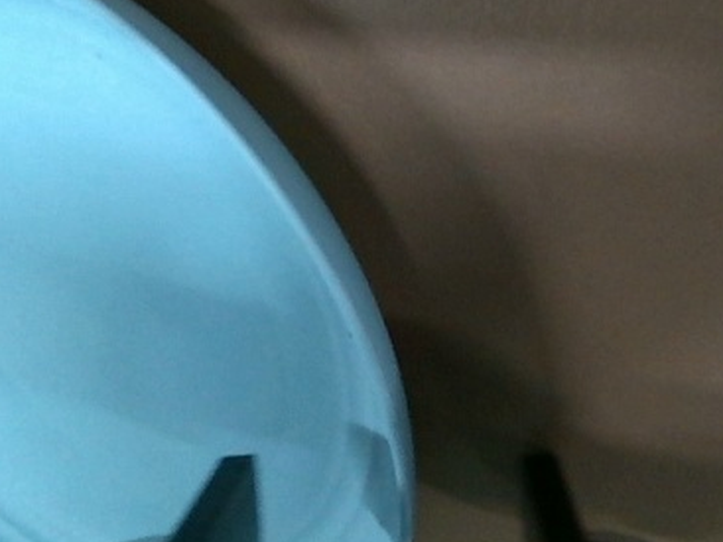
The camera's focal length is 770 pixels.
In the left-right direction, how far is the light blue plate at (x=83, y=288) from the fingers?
left: 7.7 centimetres
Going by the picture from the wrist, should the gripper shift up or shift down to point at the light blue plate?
up
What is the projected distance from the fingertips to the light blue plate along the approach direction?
~2.9 centimetres
